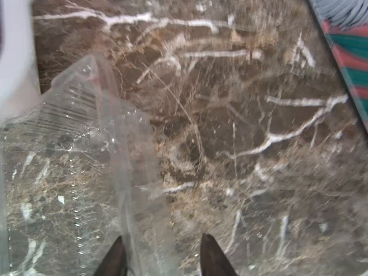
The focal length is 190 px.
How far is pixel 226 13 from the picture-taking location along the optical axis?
26.2cm

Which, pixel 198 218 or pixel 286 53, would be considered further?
pixel 286 53

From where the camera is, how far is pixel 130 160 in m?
0.193

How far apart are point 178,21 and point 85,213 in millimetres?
234

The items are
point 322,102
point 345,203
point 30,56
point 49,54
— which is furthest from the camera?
point 322,102

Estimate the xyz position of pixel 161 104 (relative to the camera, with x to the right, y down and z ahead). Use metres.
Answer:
(-0.026, -0.035, 0.217)

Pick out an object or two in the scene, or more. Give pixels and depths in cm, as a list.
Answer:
- container (76, 125): 18.8 cm

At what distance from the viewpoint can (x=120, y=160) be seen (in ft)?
0.623

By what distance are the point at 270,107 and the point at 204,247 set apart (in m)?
0.205

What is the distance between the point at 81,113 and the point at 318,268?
0.964 feet

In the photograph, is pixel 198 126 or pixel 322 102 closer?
pixel 198 126

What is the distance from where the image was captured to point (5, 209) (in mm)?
158

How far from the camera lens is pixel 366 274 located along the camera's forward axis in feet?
0.762

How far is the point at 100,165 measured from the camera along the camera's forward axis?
0.613 feet

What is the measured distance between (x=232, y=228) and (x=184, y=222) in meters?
0.051

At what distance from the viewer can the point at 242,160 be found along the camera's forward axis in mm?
226

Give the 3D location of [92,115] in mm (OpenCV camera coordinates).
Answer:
(-98, -22, 193)

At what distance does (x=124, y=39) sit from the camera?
0.720ft
